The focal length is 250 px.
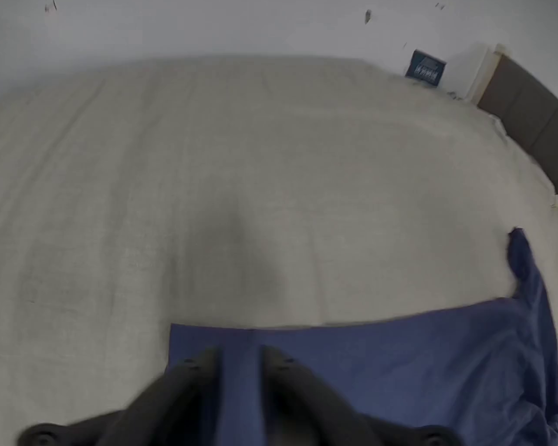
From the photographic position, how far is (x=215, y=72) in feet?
1.564

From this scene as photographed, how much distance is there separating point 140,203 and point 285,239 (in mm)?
161

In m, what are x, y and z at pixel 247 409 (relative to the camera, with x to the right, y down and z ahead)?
(-0.018, 0.138, 0.147)

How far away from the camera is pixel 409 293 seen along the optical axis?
236mm

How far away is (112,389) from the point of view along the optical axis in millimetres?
134

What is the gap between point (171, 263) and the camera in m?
0.207

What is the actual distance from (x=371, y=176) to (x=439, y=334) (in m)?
0.217

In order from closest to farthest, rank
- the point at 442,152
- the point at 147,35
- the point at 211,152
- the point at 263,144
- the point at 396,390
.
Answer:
the point at 396,390, the point at 211,152, the point at 263,144, the point at 442,152, the point at 147,35

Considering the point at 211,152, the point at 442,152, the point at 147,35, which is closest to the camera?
the point at 211,152

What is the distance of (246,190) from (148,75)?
1.420 feet

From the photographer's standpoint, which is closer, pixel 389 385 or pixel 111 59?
pixel 389 385

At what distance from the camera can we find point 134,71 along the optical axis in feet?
1.527

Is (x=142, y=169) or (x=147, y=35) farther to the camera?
(x=147, y=35)

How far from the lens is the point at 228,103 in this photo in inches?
15.13

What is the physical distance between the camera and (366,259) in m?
0.249

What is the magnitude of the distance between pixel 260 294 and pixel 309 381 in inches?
5.30

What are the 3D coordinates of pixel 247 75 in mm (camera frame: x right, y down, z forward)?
(-58, -324, 478)

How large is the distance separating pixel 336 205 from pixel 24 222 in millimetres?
389

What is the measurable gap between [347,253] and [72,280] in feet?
0.911

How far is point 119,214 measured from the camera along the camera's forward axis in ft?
0.737

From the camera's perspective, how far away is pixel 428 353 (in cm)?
19.8

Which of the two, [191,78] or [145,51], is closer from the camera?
[191,78]

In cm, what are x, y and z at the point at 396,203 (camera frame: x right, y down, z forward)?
(15.6, -2.7, 30.7)
